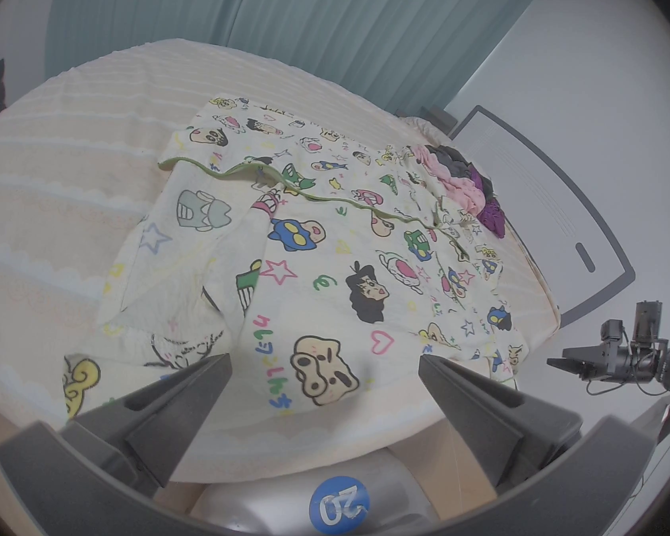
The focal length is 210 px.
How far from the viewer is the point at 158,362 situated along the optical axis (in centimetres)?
8.4

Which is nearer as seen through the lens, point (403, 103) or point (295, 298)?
point (295, 298)

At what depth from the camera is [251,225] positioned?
0.16 metres

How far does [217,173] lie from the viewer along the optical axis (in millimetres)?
165

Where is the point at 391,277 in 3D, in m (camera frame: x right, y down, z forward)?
(0.060, 0.010, 0.215)

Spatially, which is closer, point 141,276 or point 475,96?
point 141,276

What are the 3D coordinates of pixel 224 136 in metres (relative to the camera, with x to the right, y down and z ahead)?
(-0.131, -0.157, 0.197)

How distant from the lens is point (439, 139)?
38.99 inches

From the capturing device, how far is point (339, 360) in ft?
0.45

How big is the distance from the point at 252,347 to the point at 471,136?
1.76 m

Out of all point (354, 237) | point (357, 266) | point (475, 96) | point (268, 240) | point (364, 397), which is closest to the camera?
point (364, 397)

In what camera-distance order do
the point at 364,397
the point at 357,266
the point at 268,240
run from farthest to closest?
1. the point at 357,266
2. the point at 268,240
3. the point at 364,397

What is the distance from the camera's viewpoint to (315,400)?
115 mm

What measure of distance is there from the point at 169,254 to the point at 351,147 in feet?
1.20

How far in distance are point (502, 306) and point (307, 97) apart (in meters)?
0.69

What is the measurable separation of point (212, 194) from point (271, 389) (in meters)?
0.16

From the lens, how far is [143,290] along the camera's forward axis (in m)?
0.10

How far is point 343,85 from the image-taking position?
1.14m

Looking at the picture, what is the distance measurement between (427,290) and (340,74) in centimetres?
157.5

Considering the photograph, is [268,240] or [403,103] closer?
[268,240]

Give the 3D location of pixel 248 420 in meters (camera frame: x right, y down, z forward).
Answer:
(-0.047, 0.087, 0.095)

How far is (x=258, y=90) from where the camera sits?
0.36m

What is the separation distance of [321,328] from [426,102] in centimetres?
207.3
